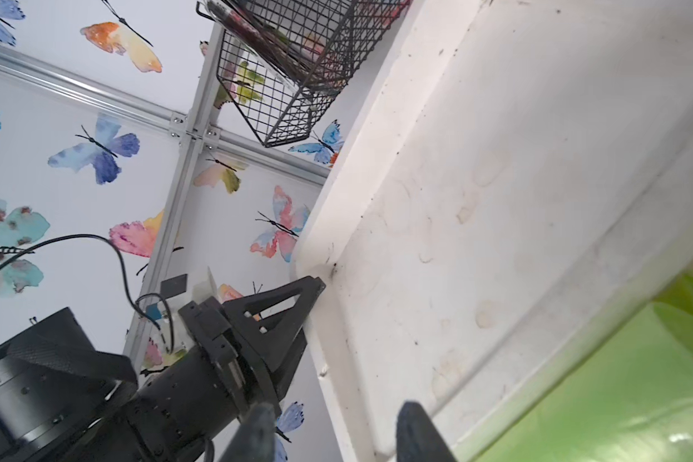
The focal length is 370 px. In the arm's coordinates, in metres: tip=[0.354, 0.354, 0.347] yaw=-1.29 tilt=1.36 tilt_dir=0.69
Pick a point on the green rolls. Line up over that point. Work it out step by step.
Green rolls: at (654, 431)
Where the gripper would land: (572, 454)
Gap right in the picture ≈ 0.027 m
Gap up in the picture ≈ 0.004 m
Picture right, in the arm's axes = (cos(yaw), sin(yaw)) = (cos(-1.29), sin(-1.29)) = (0.277, -0.961)
Picture up, in the arm's axes = (-sin(yaw), cos(yaw)) = (0.961, 0.277)
Move = gap right · picture right + gap up · picture up = 0.027 · (0.277, -0.961) + 0.004 · (0.961, 0.277) = (0.011, -0.025) m
Goal = tip + move = (0.354, 0.354) + (0.011, -0.025) = (0.365, 0.329) m
Length of the move = √(0.011² + (-0.025)²) = 0.027 m
Lined up already (within 0.02 m)? 0.027 ≥ 0.02, so no
